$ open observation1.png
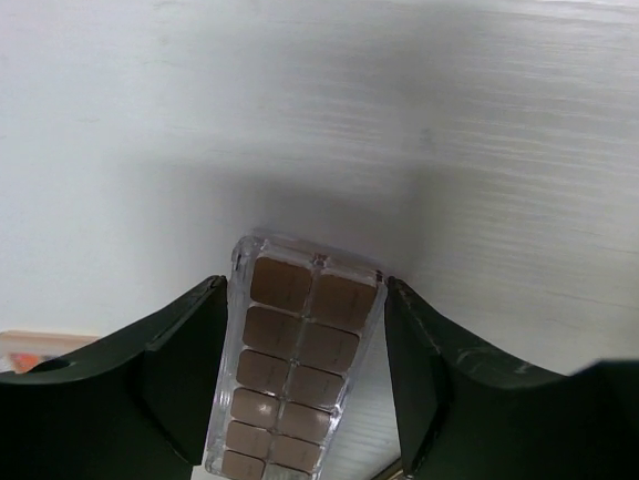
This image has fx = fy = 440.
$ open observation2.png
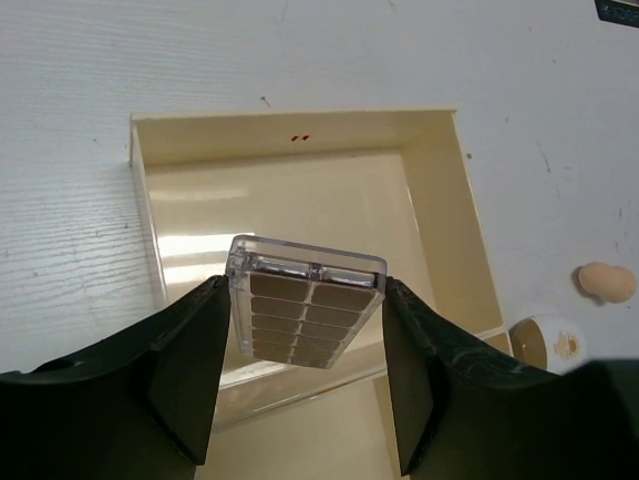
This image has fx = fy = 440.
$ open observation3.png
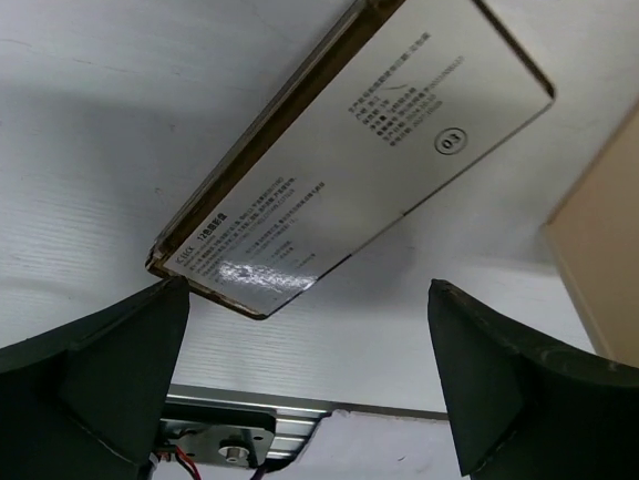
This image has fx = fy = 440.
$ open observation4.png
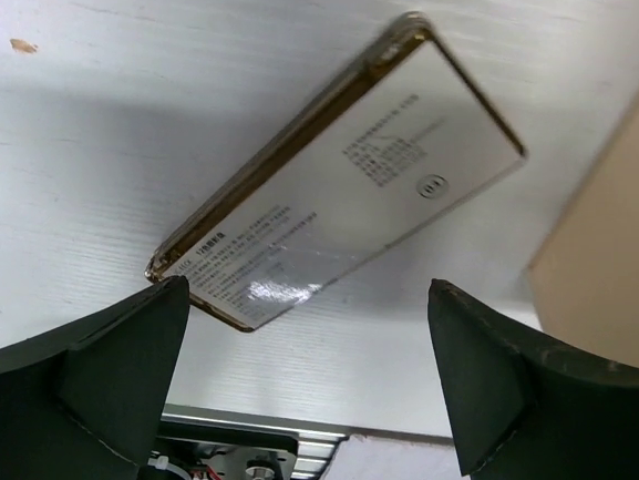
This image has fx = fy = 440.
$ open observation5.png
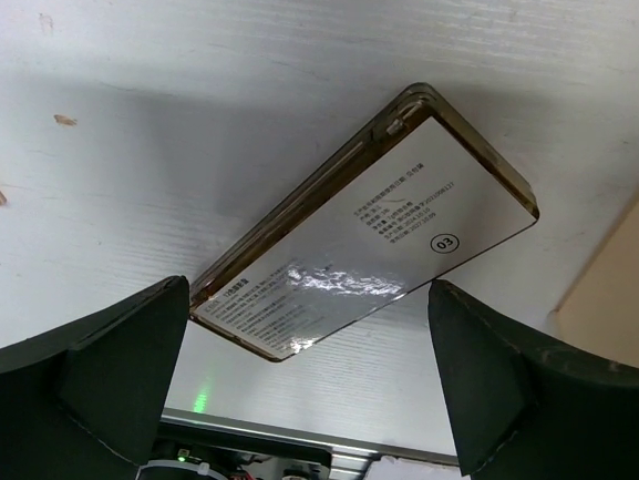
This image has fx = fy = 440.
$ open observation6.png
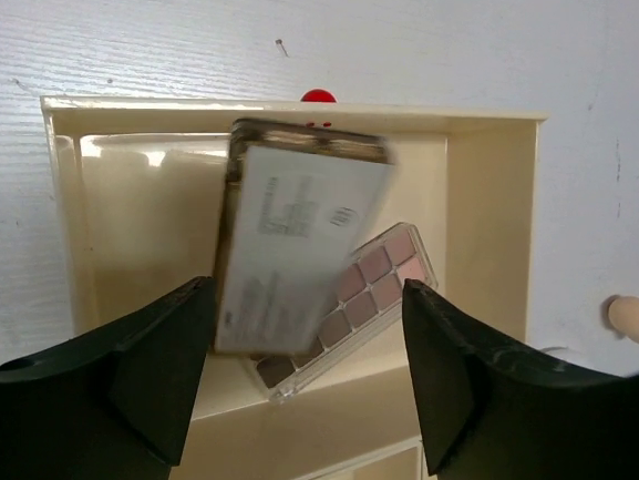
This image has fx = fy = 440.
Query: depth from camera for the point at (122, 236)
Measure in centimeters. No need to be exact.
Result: 21
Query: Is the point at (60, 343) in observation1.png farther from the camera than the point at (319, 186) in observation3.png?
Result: Yes.
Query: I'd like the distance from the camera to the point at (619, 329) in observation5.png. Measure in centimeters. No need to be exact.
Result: 12
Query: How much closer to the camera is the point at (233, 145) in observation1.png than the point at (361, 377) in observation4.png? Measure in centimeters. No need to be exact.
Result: 9
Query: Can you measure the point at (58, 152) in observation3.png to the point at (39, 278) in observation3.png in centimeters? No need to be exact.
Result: 7
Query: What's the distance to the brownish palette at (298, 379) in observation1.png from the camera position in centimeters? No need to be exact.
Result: 15
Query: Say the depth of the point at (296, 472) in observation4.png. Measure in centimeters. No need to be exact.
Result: 33
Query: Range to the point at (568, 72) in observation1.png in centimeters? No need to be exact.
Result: 11
